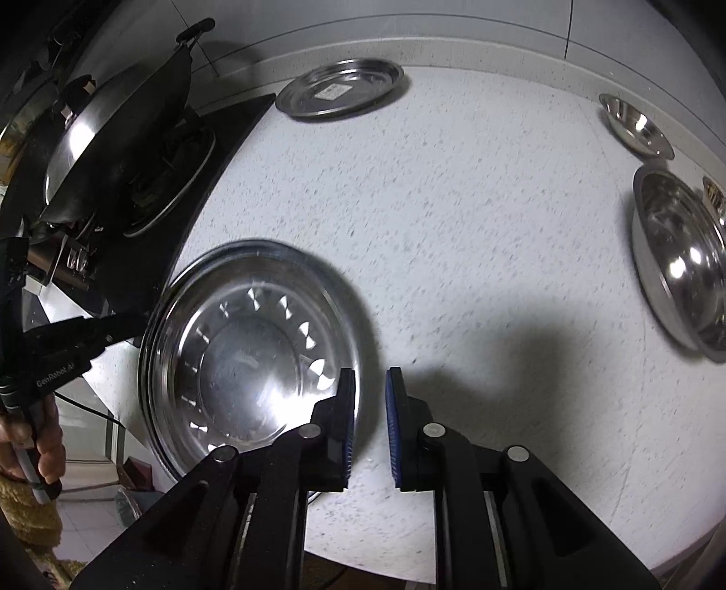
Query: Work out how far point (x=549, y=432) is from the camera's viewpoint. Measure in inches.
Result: 4.9 in
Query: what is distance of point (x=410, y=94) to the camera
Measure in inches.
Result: 9.4 in
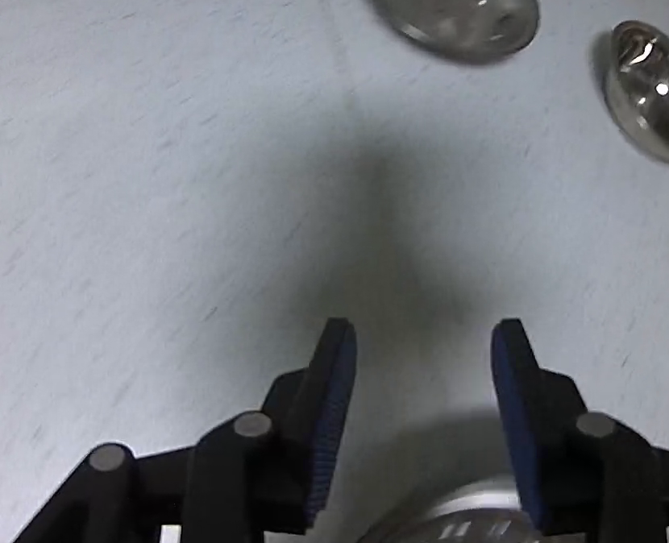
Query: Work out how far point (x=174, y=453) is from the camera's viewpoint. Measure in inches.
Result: 3.4 in
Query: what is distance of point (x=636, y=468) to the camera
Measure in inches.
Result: 2.5 in
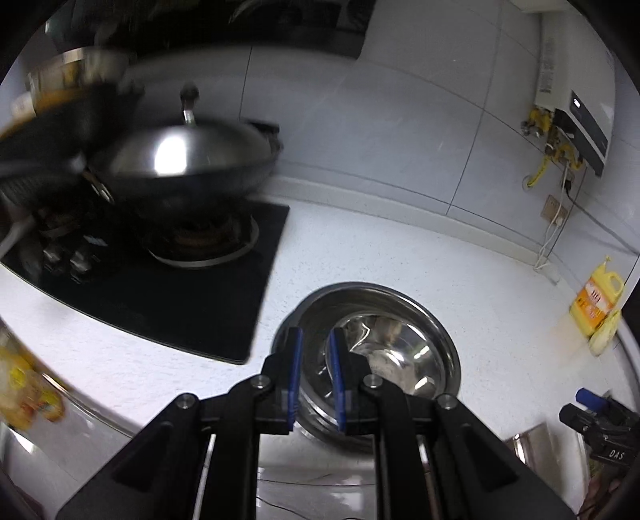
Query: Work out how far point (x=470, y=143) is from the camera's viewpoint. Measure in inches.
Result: 19.3 in
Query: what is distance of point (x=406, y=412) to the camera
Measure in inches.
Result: 2.5 in
